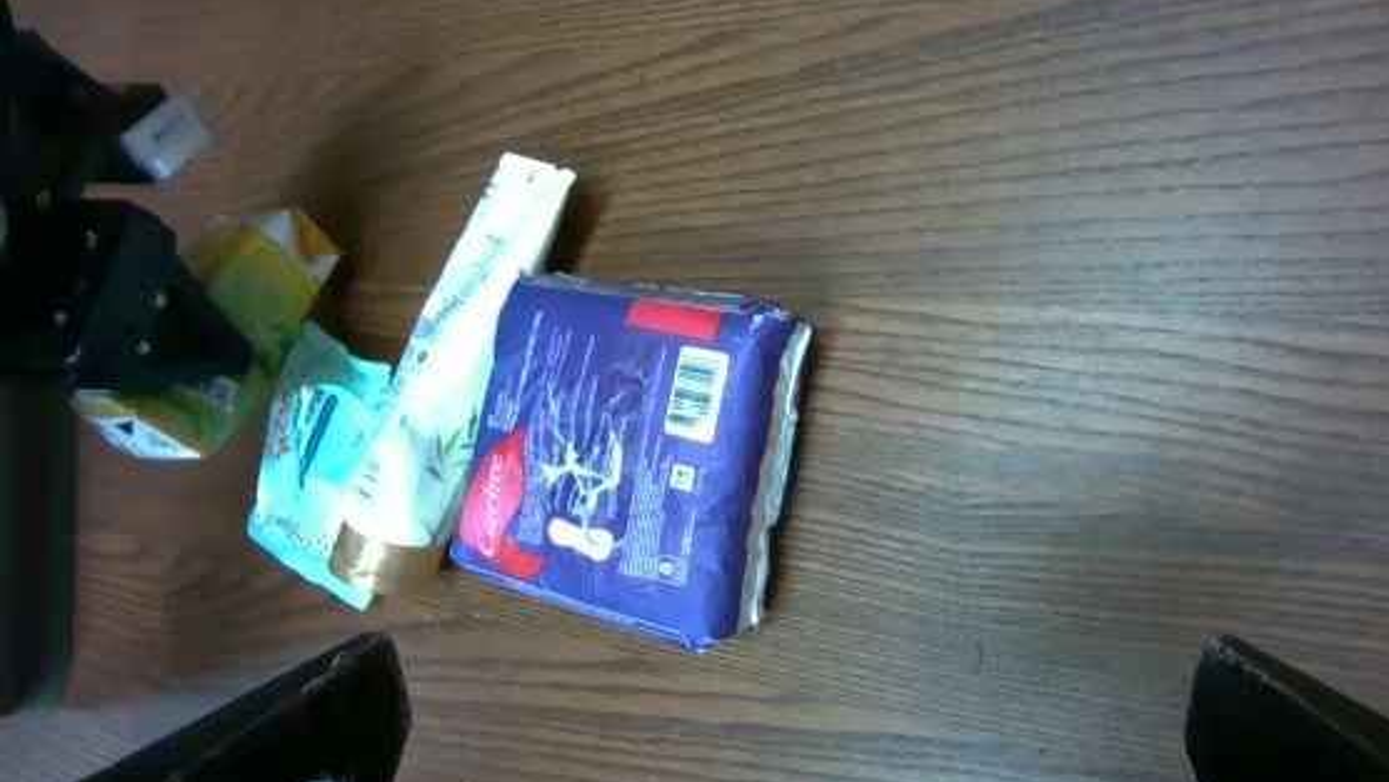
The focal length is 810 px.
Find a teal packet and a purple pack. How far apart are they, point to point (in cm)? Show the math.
Teal packet: at (331, 383), depth ~ 40.2 cm
Purple pack: at (640, 398), depth ~ 29.9 cm
Gap across the image ~ 17.4 cm
Depth gap = 40.2 - 29.9 = 10.3 cm
Total distance = sqrt(gap across the image**2 + depth gap**2) = sqrt(17.4**2 + 10.3**2) = 20.2 cm
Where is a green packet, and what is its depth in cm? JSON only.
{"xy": [263, 258], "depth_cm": 39.5}
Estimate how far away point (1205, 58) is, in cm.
29.0
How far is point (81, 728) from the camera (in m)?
0.513
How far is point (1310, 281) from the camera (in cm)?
27.4
